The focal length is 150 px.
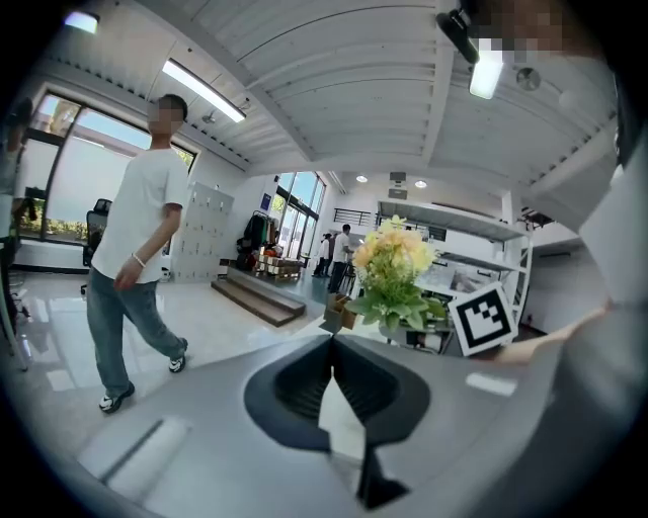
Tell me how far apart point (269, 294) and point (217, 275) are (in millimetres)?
1366

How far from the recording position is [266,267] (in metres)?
3.22

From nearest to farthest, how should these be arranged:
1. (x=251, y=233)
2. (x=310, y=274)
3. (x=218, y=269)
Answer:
1. (x=218, y=269)
2. (x=251, y=233)
3. (x=310, y=274)

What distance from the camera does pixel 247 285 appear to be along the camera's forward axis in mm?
2656

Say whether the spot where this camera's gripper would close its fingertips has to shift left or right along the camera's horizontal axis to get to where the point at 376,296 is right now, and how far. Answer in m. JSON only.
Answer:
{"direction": "right", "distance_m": 0.073}

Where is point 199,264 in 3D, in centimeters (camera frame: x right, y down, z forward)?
(-241.6, 11.4, 241.5)

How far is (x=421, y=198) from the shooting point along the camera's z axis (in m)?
5.69

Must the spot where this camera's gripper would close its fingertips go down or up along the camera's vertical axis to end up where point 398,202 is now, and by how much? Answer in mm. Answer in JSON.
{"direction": "up", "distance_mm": 667}

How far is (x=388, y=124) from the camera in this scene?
148.2 cm

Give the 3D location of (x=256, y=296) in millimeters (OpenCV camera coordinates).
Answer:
(-1216, 665, 2462)

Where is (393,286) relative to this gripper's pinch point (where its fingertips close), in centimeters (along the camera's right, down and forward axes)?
(9.5, -1.0, 11.4)

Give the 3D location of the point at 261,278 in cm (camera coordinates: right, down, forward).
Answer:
(-134.5, 41.7, 299.0)

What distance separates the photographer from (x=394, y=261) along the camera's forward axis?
0.722 ft

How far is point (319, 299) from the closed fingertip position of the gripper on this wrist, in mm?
2565

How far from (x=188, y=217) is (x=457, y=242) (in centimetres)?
824.1

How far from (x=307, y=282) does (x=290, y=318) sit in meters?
1.53

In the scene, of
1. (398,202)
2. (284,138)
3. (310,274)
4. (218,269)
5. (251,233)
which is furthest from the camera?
(310,274)

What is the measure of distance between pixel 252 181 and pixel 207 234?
6.185ft

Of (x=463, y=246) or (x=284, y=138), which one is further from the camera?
(x=463, y=246)

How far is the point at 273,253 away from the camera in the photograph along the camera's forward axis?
3.52m

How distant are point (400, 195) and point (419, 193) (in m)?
5.47

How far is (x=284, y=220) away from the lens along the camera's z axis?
513.9 cm

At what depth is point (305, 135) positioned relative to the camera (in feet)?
6.59

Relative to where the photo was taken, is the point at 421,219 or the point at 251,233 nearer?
the point at 421,219

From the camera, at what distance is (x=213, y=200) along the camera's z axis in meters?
2.37

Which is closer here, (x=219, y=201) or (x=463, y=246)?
(x=219, y=201)

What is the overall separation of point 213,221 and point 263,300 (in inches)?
71.79
